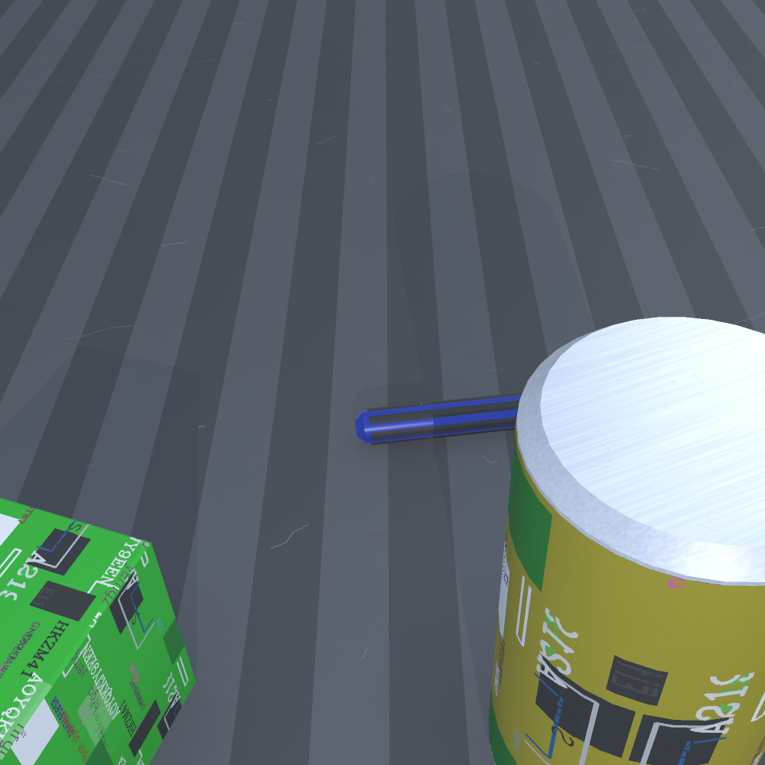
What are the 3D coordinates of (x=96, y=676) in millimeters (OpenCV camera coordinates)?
(-65, 67, 208)

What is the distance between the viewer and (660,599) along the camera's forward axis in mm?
149

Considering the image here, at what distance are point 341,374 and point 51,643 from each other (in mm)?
181

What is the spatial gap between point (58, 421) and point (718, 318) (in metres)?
0.27

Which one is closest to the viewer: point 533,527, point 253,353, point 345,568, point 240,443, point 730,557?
point 730,557

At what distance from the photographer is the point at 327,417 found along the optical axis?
1.122ft

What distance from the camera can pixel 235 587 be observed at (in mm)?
286

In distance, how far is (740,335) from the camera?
180mm

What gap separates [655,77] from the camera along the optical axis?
1.810ft

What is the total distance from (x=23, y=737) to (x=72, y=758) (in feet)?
0.08

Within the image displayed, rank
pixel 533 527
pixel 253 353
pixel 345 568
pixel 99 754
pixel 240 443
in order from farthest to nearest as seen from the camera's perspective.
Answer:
pixel 253 353, pixel 240 443, pixel 345 568, pixel 99 754, pixel 533 527

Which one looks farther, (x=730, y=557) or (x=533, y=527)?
(x=533, y=527)

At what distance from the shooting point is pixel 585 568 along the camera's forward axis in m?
0.16

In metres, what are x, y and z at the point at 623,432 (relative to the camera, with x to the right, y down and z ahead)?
(0.043, 0.009, 0.162)

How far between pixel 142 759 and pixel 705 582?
0.16 meters

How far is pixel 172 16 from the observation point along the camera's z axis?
0.65m

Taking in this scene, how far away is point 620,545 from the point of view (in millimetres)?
147

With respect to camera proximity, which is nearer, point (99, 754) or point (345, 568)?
point (99, 754)

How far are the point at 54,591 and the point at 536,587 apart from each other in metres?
0.11

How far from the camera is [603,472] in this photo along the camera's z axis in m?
0.15

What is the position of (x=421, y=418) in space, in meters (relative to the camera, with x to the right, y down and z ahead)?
(0.014, 0.013, 0.324)

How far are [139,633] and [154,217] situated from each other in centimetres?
27.4
